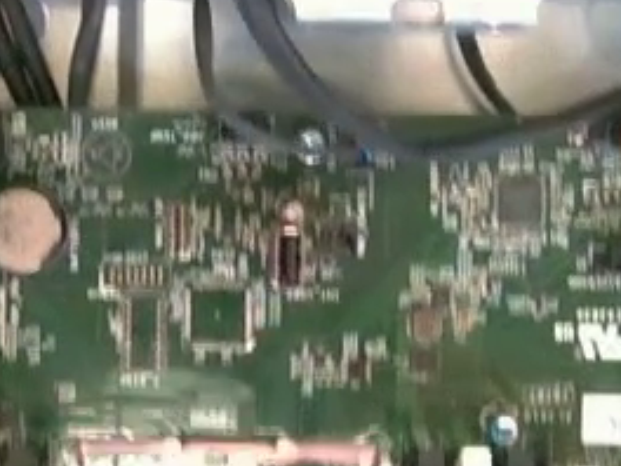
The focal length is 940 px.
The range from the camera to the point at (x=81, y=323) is twenty-three centimetres.
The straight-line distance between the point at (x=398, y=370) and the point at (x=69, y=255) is nine centimetres.
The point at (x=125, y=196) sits twenty-three centimetres from the camera.
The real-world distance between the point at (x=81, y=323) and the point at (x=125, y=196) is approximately three centimetres.
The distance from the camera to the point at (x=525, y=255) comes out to twenty-four centimetres.
